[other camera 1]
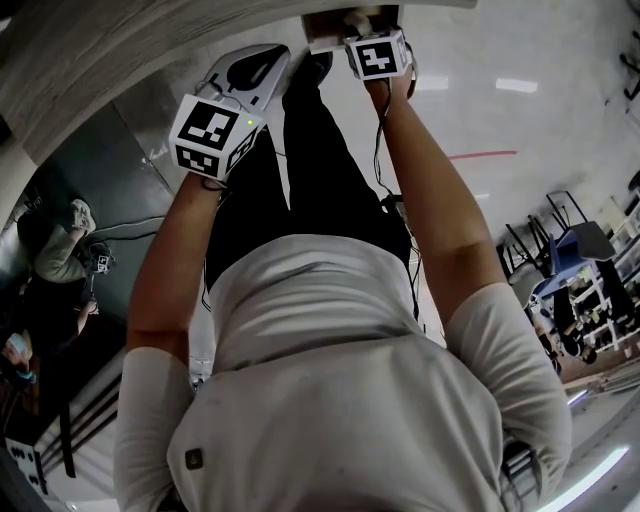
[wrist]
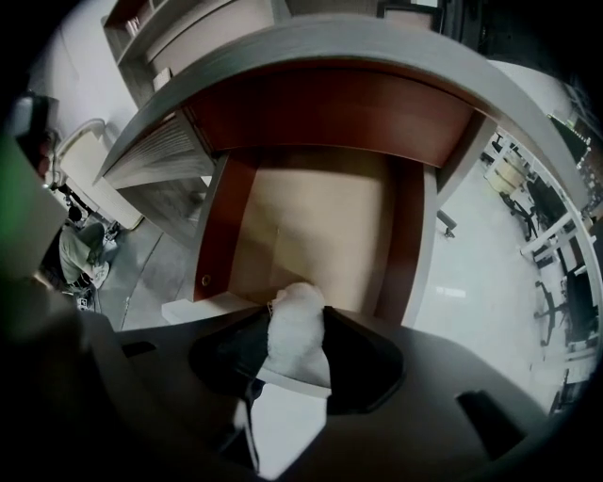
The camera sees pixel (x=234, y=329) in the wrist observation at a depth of 55mm.
